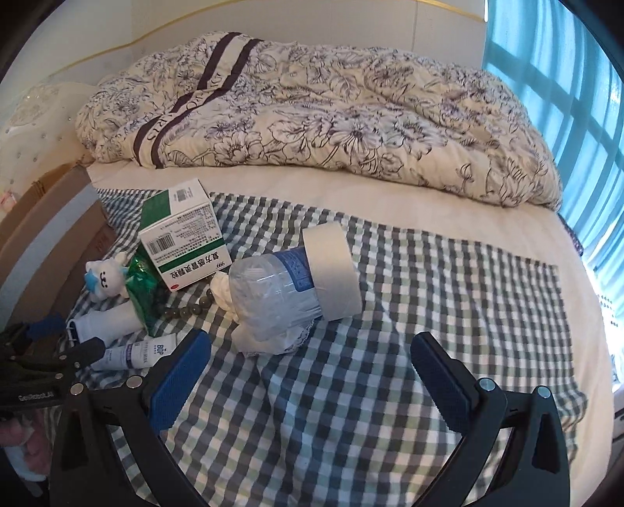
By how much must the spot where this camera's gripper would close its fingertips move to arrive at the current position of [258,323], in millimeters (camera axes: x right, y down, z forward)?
(-40, 9, 41)

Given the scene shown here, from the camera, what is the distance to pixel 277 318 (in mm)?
166

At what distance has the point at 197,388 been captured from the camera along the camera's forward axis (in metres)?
0.17

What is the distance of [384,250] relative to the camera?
27.0 centimetres

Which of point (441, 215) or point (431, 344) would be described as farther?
point (441, 215)

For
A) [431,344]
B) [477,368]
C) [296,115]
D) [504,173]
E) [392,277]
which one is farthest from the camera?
[296,115]

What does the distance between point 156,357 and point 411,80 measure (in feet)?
2.27

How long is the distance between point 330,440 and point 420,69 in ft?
2.39

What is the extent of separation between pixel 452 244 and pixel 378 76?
507 mm

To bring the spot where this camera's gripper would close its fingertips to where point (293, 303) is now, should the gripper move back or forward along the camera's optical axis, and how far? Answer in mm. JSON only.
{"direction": "forward", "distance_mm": 34}

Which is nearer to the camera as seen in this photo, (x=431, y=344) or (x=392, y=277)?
(x=431, y=344)

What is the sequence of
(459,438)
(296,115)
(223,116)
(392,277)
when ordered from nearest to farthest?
(459,438), (392,277), (296,115), (223,116)

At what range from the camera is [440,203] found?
338 mm

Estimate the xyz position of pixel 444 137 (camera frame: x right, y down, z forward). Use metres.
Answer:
(0.232, -0.216, 0.332)

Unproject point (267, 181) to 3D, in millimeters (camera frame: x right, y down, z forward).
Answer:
(-74, -134, 382)

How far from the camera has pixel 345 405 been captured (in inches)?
6.28

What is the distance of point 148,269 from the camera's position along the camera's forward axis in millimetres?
198

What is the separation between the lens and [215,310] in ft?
0.73

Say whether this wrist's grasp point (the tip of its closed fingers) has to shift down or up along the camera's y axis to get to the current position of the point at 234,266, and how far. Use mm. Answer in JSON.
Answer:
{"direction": "up", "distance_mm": 33}

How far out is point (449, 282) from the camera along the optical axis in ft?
0.78

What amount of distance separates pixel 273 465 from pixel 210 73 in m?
0.92

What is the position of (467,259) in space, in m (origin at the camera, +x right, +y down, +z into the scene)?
(0.189, -0.003, 0.249)

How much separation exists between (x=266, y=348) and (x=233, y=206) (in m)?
0.22

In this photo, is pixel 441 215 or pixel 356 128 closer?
pixel 441 215

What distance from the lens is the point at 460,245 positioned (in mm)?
261

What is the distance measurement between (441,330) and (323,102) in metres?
0.51

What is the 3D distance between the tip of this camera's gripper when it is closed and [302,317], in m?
0.04
